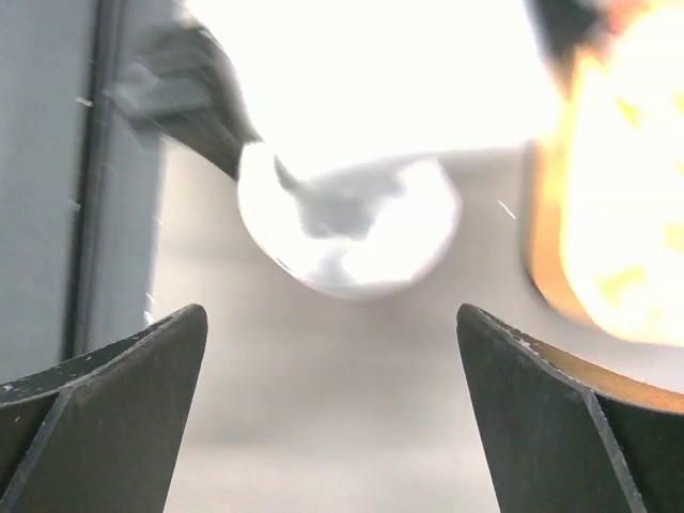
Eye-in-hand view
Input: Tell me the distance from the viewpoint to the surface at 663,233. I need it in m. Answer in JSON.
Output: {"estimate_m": 0.247}
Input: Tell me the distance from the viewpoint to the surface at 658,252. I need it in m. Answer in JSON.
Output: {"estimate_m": 0.247}
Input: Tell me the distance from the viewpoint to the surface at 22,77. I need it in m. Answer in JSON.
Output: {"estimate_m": 0.208}
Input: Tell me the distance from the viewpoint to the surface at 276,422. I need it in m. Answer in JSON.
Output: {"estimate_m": 0.231}
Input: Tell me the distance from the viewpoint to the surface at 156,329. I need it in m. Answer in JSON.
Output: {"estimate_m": 0.115}
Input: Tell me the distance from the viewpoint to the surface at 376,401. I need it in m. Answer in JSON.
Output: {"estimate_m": 0.238}
